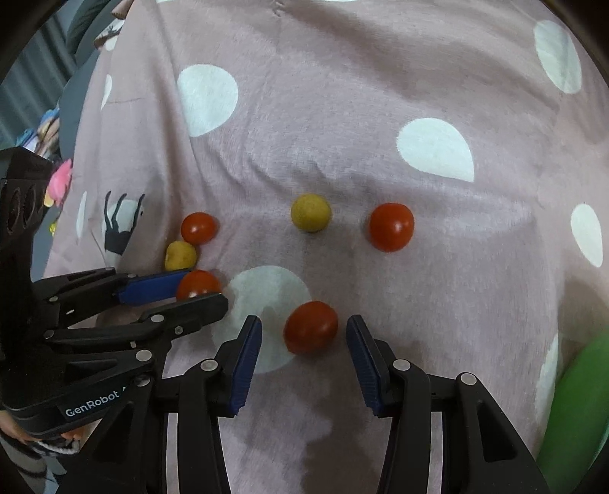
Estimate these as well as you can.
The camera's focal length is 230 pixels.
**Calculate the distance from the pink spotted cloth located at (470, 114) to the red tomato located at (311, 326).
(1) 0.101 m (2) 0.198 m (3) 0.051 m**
2

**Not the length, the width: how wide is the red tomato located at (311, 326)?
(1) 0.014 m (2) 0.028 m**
2

